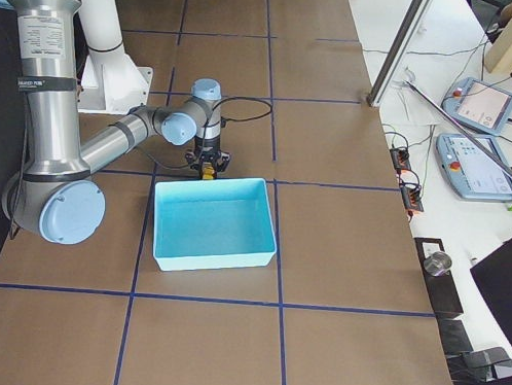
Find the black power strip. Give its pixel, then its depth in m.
(410, 194), 1.285 m
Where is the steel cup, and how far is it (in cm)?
(437, 264), 108.6 cm
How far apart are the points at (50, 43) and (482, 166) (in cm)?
144.2
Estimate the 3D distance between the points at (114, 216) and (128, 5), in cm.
119.9
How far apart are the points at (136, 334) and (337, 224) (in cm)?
65.9
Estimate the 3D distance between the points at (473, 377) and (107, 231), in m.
1.06
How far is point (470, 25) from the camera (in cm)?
194.3
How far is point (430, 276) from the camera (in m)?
1.08
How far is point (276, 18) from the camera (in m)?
1.79
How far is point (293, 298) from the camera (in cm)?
101.6
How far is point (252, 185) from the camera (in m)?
1.15
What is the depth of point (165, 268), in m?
1.05
